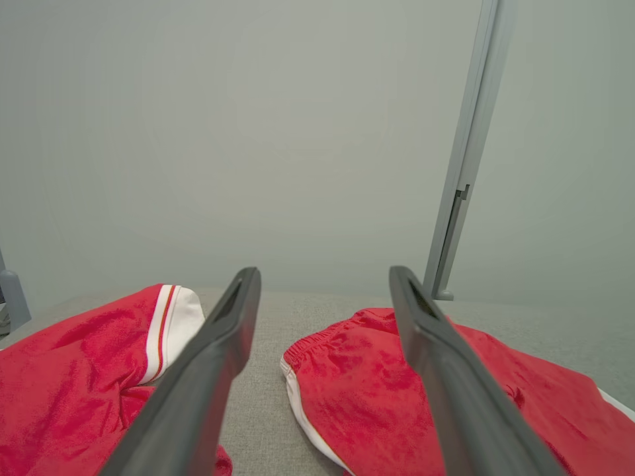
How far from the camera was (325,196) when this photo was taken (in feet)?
2.240

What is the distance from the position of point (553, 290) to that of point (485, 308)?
0.479 metres

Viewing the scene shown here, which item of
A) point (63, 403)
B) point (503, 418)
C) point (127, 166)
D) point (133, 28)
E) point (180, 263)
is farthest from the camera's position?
point (180, 263)

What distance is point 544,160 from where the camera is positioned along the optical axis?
673mm

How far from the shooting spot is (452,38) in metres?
0.584

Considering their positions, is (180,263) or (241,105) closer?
(241,105)

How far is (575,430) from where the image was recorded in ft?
0.811

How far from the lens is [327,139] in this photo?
0.641 m

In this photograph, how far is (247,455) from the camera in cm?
23.3

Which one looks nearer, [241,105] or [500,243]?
[241,105]

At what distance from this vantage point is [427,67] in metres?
0.600

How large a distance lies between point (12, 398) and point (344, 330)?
0.766 feet

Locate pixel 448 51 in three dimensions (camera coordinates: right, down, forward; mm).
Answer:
(249, -353, 592)

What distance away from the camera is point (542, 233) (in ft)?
2.408

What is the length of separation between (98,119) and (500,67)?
2.542 feet

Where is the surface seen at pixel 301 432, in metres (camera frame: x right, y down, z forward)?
(-0.012, 0.148, 0.251)

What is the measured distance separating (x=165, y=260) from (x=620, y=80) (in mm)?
1030

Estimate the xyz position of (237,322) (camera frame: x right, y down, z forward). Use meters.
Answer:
(-0.020, 0.021, 0.082)

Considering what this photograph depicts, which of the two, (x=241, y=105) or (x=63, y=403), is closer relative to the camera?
(x=63, y=403)

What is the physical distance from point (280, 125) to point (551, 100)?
0.555 meters

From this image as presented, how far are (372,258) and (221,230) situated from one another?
0.337 meters

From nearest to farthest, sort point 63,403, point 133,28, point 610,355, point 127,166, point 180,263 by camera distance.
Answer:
point 63,403
point 610,355
point 133,28
point 127,166
point 180,263

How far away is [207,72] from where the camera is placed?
23.17 inches
